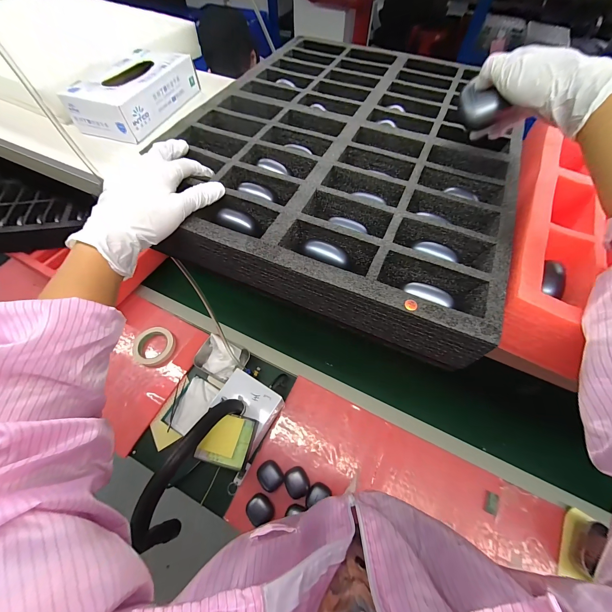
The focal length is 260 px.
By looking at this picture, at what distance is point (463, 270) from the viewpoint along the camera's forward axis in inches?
9.47

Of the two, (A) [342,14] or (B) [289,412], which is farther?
(A) [342,14]

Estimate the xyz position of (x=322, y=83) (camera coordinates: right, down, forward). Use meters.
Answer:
(0.028, -0.369, 0.439)

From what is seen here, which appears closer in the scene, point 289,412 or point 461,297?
point 461,297

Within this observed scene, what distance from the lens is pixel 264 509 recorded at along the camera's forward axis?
22.58 inches

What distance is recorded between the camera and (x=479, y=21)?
1.649 metres

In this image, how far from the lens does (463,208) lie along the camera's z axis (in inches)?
11.42

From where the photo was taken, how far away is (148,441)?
671mm

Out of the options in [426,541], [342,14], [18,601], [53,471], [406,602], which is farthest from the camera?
[342,14]

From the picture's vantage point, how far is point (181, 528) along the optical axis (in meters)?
0.598

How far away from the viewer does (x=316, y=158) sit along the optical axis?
322mm

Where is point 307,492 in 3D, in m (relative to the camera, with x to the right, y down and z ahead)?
(0.003, 0.410, 0.581)

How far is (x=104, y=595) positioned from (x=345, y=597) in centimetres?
17.4

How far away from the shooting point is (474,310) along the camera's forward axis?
0.762 ft

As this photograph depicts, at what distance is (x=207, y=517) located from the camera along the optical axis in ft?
2.085

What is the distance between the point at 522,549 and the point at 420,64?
969 mm

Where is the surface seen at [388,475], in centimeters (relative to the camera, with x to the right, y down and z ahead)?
(19.1, 39.0, 60.9)

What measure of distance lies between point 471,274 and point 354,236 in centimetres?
11.2

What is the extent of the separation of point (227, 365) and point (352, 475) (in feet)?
1.356

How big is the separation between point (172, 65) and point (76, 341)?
0.571 m

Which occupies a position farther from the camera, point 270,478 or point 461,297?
point 270,478

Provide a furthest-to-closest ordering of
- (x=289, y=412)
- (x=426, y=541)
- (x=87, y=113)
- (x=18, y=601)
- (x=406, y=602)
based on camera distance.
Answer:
1. (x=289, y=412)
2. (x=87, y=113)
3. (x=426, y=541)
4. (x=406, y=602)
5. (x=18, y=601)

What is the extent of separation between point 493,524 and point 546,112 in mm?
743
